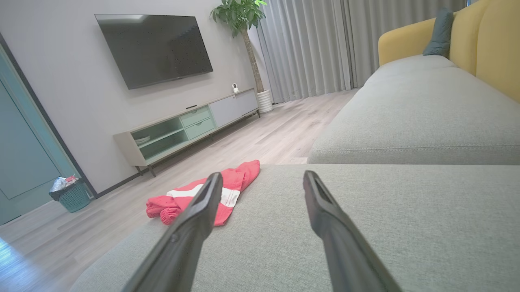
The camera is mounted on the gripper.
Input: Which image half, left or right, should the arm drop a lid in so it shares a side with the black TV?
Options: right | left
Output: left
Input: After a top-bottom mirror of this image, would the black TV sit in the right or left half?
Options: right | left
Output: left
